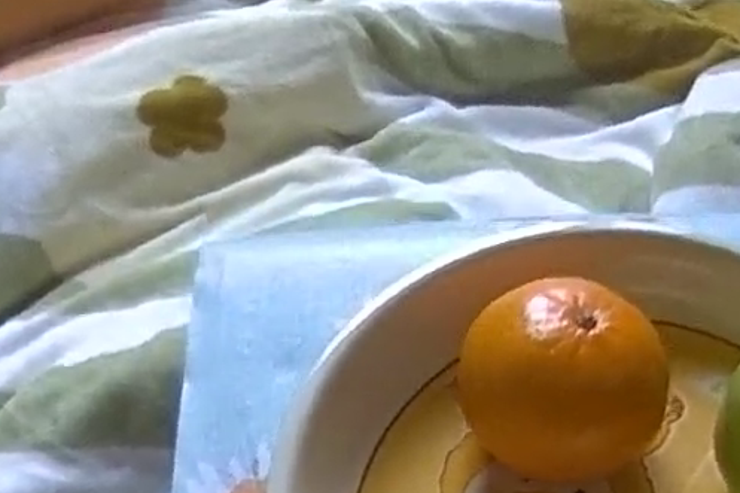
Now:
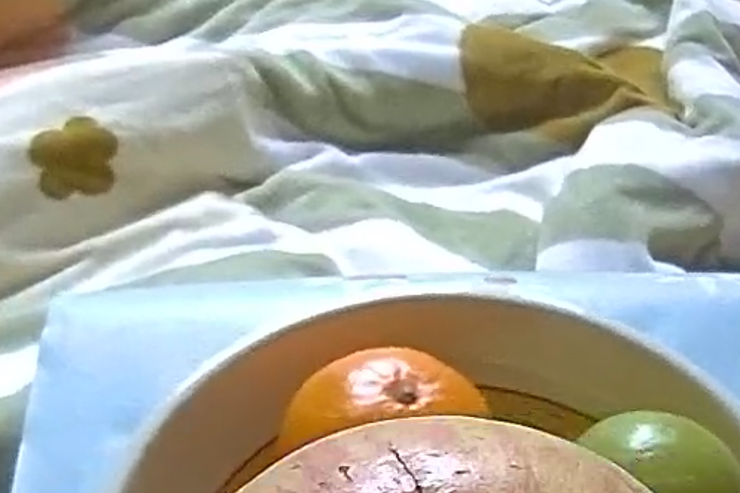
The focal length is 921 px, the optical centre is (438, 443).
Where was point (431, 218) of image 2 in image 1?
[543, 167]
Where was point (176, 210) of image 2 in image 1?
[288, 165]
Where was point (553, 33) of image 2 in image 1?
out of view
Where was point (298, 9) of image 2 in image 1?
out of view
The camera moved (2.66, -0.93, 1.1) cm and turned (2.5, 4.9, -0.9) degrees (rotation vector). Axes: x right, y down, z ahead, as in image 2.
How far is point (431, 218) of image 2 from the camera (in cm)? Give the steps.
Match in image 1: (543, 167)
Lens distortion: too large to triangulate
Depth ≈ 61.3 cm
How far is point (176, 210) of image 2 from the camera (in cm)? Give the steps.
Match in image 1: (288, 165)
Lens distortion: too large to triangulate
Depth ≈ 60.8 cm
